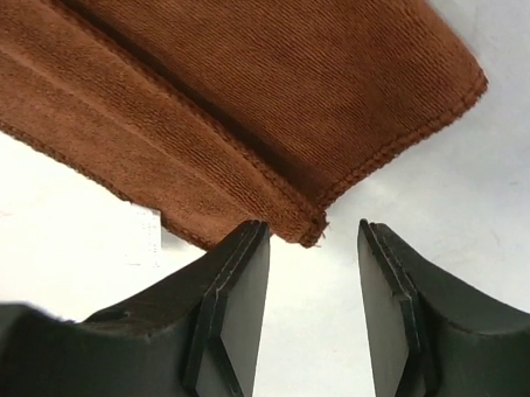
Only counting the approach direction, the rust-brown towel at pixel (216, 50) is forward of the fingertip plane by 5.1 cm.
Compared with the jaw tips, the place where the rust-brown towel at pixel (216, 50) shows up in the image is higher.
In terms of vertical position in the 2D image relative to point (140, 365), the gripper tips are further up.
